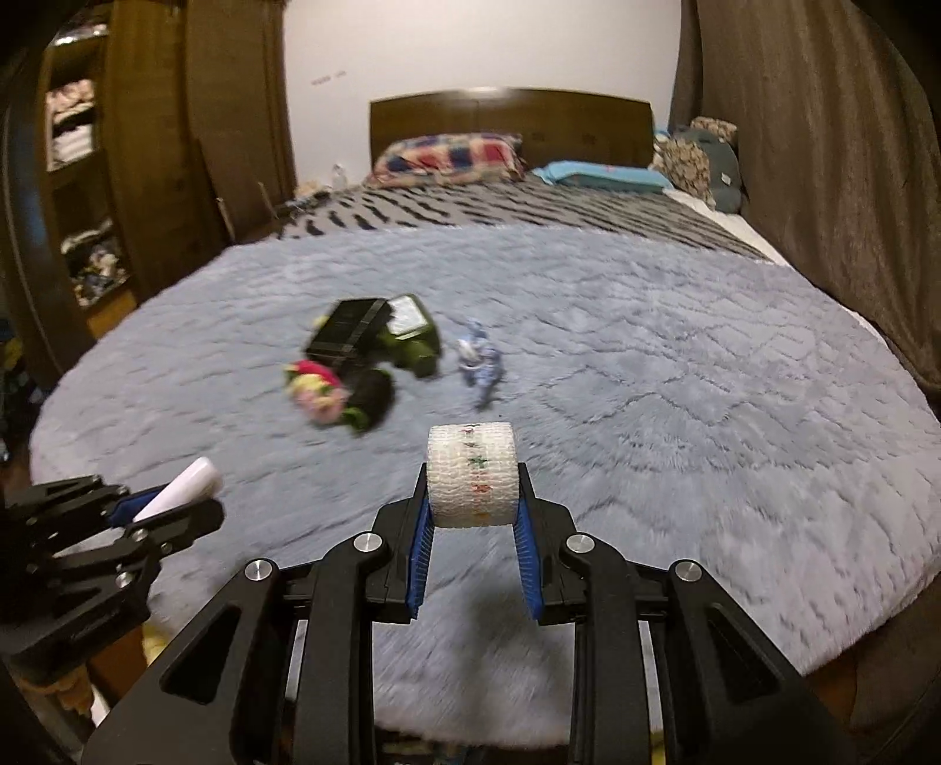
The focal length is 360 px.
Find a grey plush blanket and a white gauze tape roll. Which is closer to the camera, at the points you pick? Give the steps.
Grey plush blanket: at (704, 407), depth ≈ 23.7 cm
White gauze tape roll: at (471, 461), depth ≈ 10.2 cm
Comparison: 10.2 < 23.7
Closer to the camera: white gauze tape roll
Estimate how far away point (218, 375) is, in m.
0.312
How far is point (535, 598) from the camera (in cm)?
6.7
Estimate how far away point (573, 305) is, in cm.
38.0
